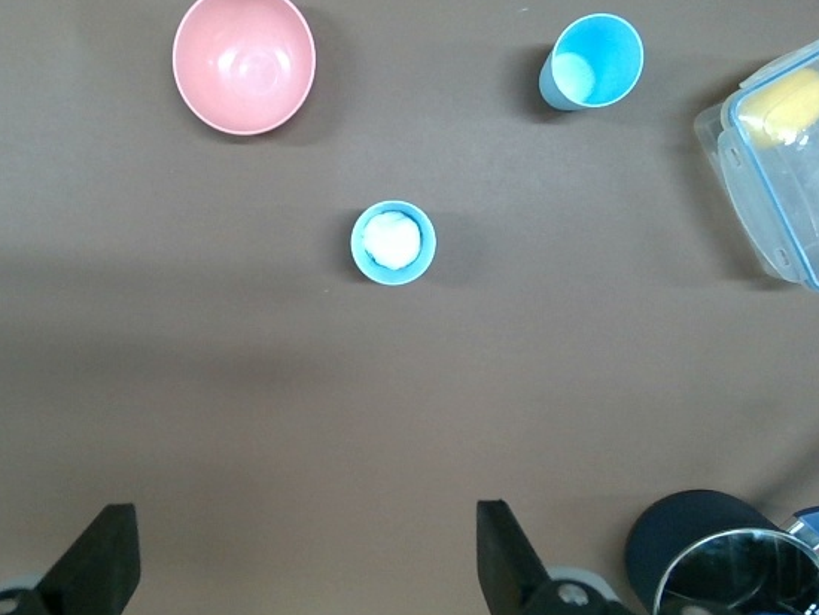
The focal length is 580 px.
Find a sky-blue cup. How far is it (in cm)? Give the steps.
Location: (597, 58)
Endpoints: (591, 15), (591, 107)
Size in the image = 107 - 15 = 92 px
Real size ~ 8.3 cm
Distance = focal length * real size / size in the image = 580 * 8.3 / 92 = 52.3 cm
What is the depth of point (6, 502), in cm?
68.1
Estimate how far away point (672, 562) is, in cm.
55.1
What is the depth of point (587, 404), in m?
0.616
